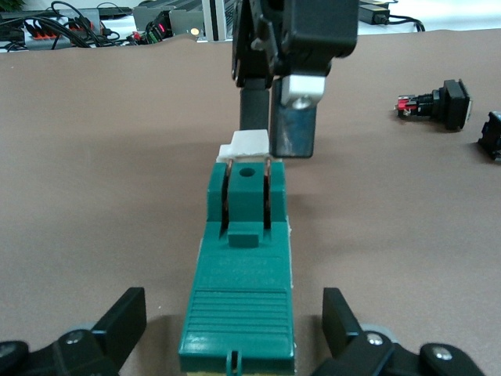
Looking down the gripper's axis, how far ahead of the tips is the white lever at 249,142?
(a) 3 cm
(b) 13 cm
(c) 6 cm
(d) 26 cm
(a) 3 cm
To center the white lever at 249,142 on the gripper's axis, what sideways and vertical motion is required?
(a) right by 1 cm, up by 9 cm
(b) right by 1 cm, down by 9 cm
(a) right by 1 cm, up by 9 cm
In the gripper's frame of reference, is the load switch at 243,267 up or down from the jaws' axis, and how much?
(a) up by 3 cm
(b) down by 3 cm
(a) up by 3 cm
